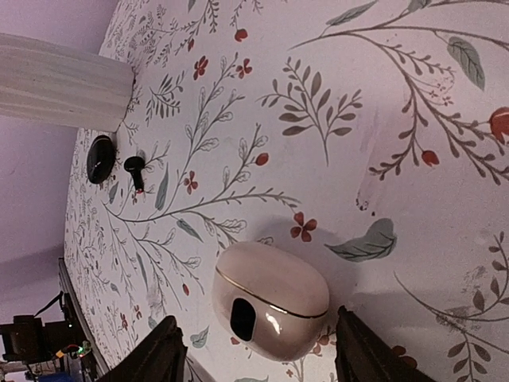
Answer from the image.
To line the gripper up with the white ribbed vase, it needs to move 7.3 in to the left.
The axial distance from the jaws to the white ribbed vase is 5.8 in.
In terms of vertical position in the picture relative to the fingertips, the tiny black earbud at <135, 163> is further up.
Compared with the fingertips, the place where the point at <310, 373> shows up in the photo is lower.
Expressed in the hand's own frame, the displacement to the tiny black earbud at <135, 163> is 3.9 in to the left, 0.7 in up and 5.4 in forward.
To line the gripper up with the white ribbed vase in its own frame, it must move 3.7 in up.
